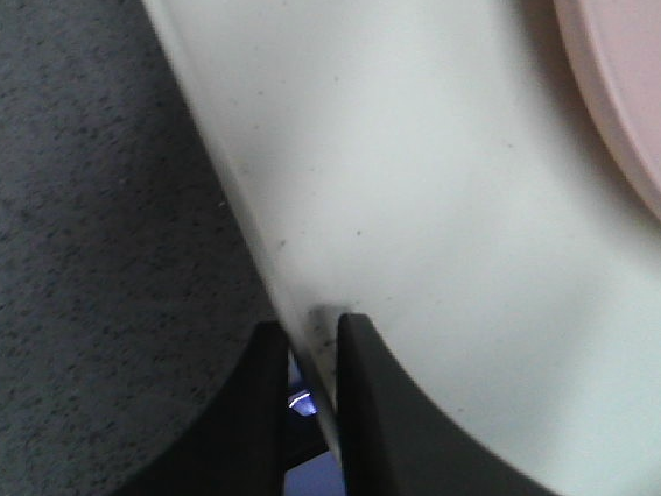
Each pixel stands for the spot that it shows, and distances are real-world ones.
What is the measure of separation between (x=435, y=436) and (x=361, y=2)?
0.106 metres

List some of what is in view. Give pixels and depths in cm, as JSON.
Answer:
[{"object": "pink plate", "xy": [638, 87], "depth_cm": 15.7}]

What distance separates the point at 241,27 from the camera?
13.3 cm

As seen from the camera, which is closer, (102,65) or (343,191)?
(343,191)

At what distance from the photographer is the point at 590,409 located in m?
0.164

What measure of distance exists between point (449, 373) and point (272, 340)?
6.5 cm

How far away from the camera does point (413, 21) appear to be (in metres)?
0.143

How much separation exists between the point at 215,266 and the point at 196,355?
1.54 inches

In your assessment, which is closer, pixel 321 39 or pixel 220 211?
pixel 321 39

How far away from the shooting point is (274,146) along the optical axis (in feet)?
0.450

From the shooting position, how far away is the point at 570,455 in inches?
6.42

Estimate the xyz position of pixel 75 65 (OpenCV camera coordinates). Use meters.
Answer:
(-0.115, -0.082, 0.252)

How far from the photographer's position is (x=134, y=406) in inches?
9.58

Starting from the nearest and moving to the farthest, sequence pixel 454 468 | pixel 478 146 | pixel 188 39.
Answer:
1. pixel 454 468
2. pixel 188 39
3. pixel 478 146

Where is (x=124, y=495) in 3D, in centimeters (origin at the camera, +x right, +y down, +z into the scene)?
(-2.2, 2.6, 6.1)

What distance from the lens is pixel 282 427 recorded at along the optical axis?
9.5 cm

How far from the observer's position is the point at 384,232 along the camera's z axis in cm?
14.4

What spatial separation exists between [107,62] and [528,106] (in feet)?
0.623
